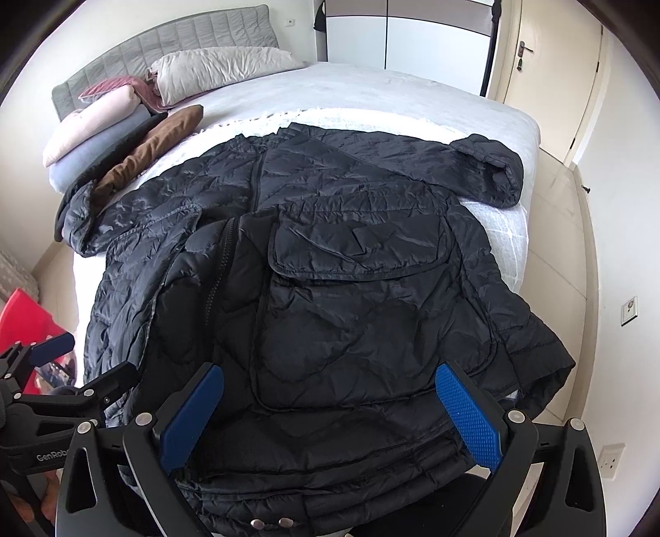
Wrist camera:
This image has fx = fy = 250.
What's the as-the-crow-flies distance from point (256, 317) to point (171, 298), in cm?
Approximately 7.8 centimeters.
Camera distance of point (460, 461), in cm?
Around 15.1 centimeters.
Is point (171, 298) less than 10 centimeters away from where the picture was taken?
No
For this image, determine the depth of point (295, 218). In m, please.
That's 0.263 meters.
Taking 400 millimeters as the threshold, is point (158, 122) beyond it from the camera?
Yes
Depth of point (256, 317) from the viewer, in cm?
Roughly 21.9 centimeters from the viewpoint.
